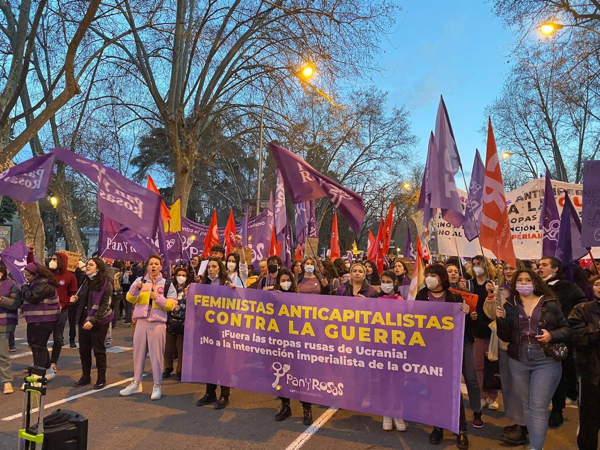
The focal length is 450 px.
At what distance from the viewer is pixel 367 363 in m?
4.64

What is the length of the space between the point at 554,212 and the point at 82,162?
21.8 feet

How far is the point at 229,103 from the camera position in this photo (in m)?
18.2

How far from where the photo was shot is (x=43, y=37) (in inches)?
520

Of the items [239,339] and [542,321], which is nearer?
[542,321]

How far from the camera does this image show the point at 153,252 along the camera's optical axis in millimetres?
6906

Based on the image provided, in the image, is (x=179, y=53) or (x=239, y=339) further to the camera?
(x=179, y=53)

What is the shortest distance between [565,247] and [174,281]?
5553 millimetres

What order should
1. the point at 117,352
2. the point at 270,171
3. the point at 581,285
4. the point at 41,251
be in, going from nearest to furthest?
the point at 581,285
the point at 117,352
the point at 41,251
the point at 270,171

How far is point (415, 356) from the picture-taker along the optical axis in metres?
4.45

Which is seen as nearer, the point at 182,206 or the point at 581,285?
the point at 581,285

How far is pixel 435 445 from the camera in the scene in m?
4.38

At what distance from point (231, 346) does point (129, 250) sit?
4.55 meters

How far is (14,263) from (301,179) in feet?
20.8

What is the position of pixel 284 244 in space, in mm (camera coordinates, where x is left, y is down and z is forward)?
(295, 376, 8555)

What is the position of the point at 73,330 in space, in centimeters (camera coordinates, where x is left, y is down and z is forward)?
(459, 215, 913)

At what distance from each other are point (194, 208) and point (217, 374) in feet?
126

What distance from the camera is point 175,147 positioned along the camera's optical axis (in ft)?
51.6

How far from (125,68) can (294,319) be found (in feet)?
46.6

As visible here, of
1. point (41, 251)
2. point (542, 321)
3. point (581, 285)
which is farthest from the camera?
point (41, 251)

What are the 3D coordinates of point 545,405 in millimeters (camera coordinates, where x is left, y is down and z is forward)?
(-2189, 1615, 4020)

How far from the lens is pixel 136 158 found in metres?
39.8

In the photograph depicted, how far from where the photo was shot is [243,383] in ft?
17.1
